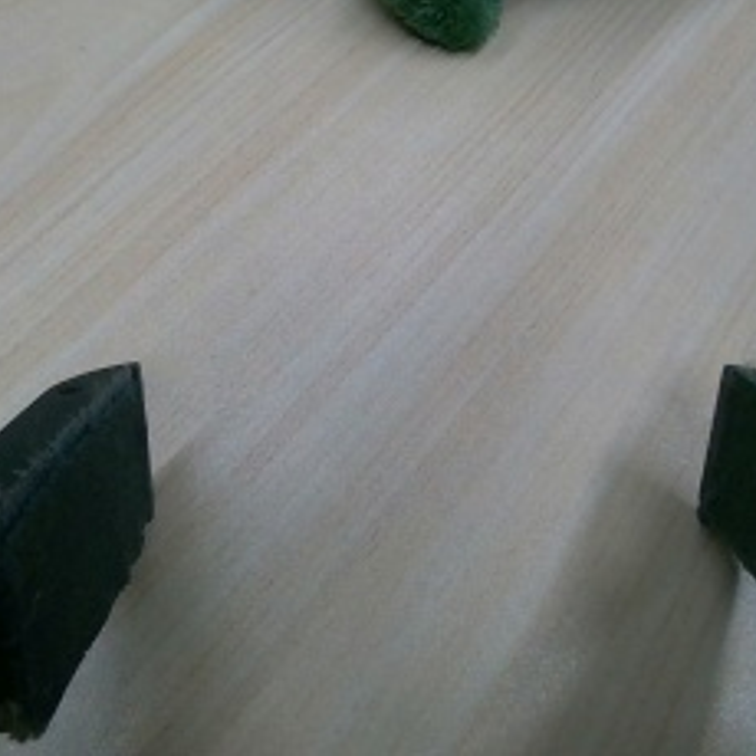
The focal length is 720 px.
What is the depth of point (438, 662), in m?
0.095
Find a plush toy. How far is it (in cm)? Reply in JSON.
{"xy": [465, 11], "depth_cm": 14.3}
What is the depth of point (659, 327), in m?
0.119
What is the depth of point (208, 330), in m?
0.118
